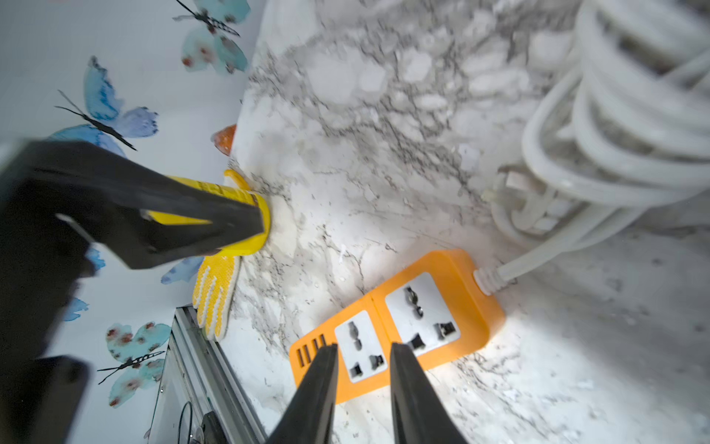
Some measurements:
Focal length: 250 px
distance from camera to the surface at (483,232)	151 millimetres
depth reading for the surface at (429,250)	171 millimetres
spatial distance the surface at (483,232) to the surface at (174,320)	556 millimetres
